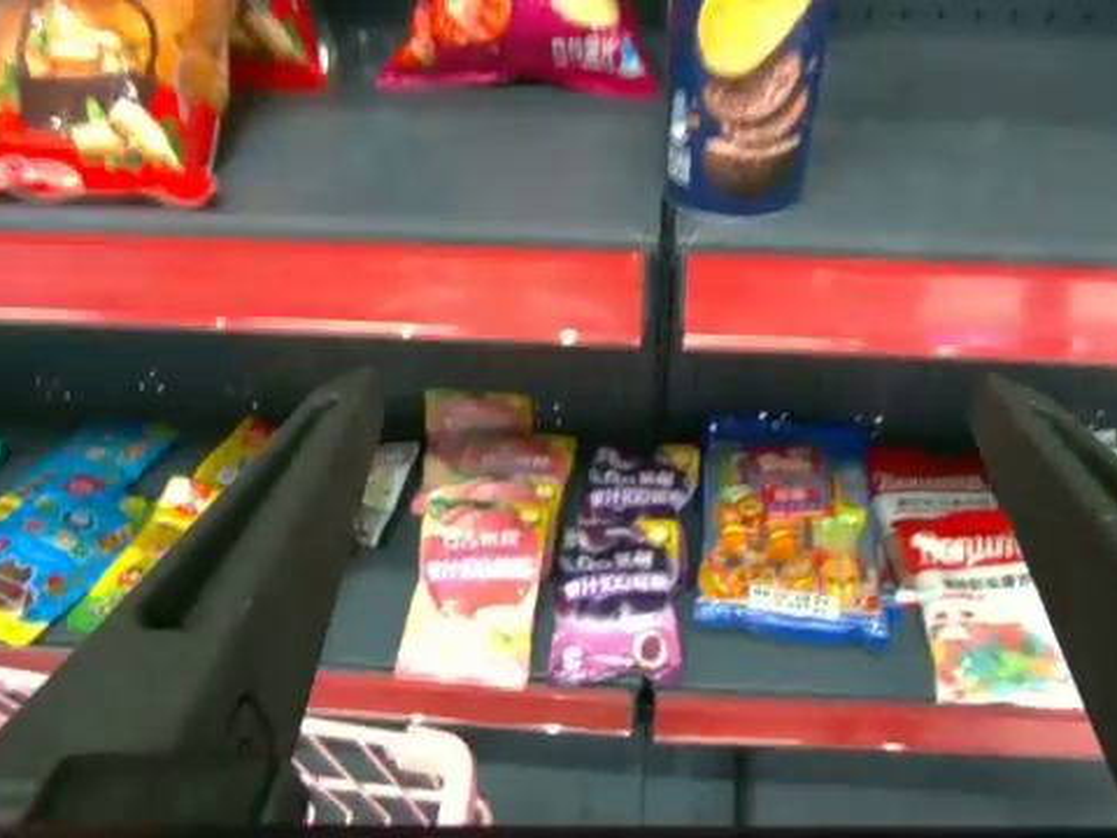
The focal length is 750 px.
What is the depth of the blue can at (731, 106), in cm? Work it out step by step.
Actual size ≈ 6.2 cm
Endpoints: (669, 106), (816, 108)
Size in the image = √((816 − 669)² + (108 − 106)²) = 147 px
Depth = focal length × actual size ÷ size in the image = 750 × 6.2 ÷ 147 = 31.6 cm
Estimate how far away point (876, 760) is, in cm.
95.4
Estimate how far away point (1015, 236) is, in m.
0.32
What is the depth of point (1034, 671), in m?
0.61
